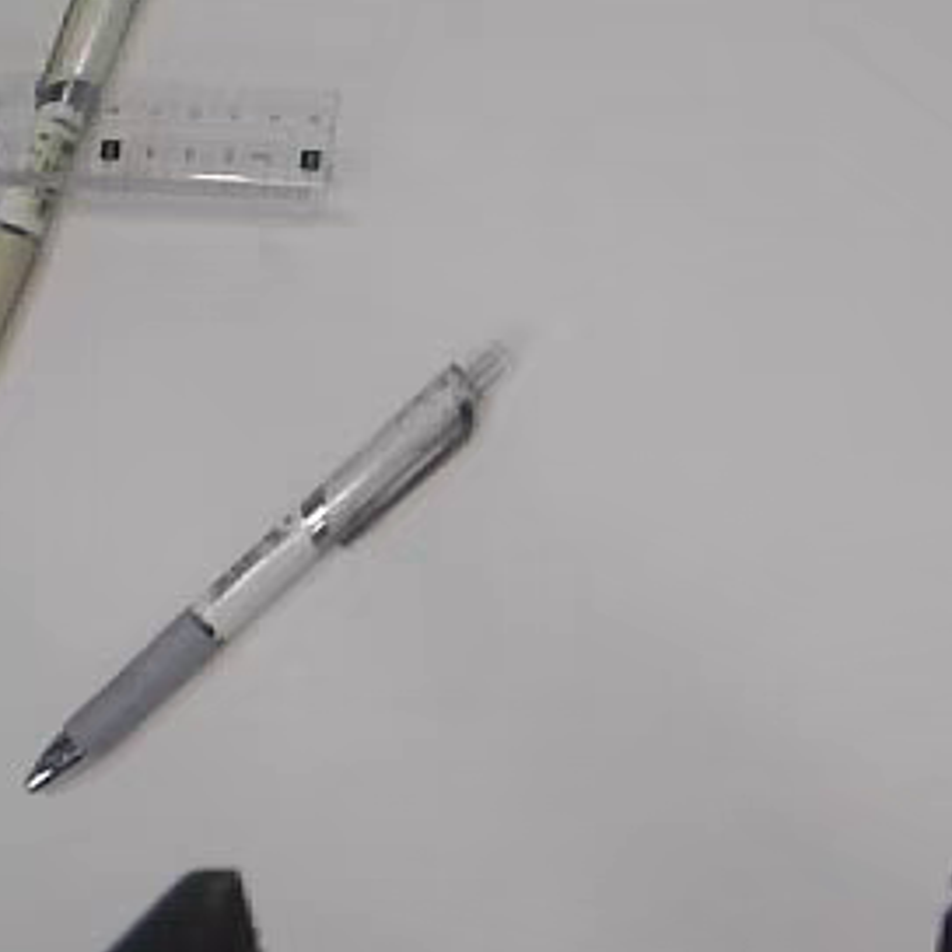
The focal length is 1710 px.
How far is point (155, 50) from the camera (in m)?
0.435
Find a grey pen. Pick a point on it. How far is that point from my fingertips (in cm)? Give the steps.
Where the fingertips would meet: pixel (584, 913), depth ~ 12.1 cm
Grey pen: pixel (435, 425), depth ~ 39.9 cm
Ahead = object depth - fingertip depth = 39.9 - 12.1 = 27.8 cm
Right of the fingertips ~ -3.7 cm
Down from the fingertips ~ -5.5 cm
Distance = sqrt(ahead**2 + right**2 + down**2) = sqrt(27.8**2 + (-3.7)**2 + (-5.5)**2) = 28.6 cm
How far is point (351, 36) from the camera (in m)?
0.430
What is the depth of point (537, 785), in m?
0.391
